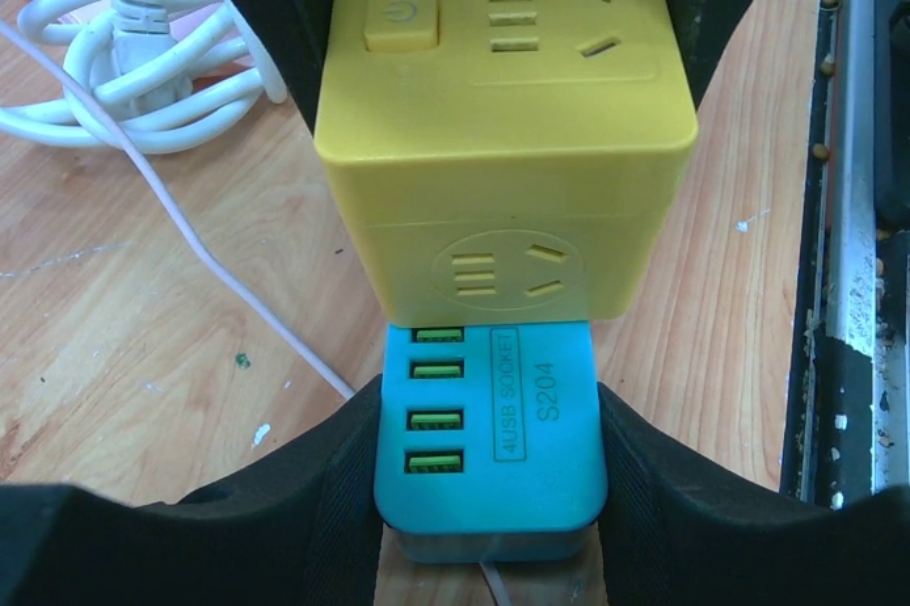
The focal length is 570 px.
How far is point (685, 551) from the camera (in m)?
0.074
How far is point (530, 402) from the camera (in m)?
0.123
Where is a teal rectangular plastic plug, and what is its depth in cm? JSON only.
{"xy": [492, 464], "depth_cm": 11.6}
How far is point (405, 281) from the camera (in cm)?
11.4
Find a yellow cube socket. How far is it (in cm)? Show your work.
Pixel: (508, 127)
Edges: (324, 163), (686, 163)
Span in pixels = 686 - 324 = 362 px
True span: about 5.6 cm
Depth = focal length * true span / span in pixels = 570 * 5.6 / 362 = 8.8 cm
